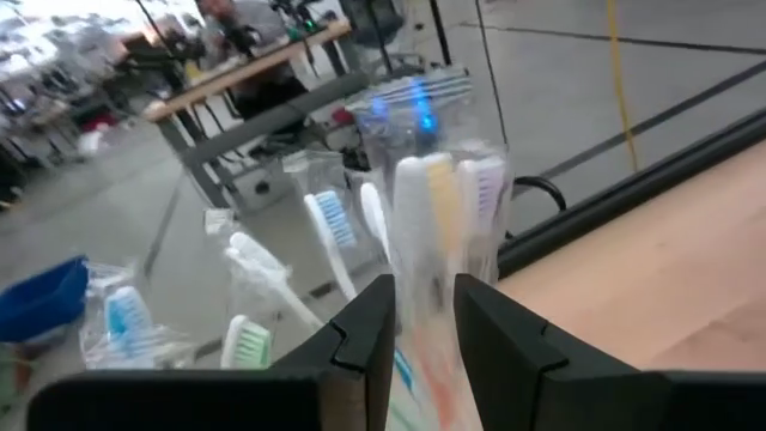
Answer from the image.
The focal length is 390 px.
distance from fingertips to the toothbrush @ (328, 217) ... 87 millimetres
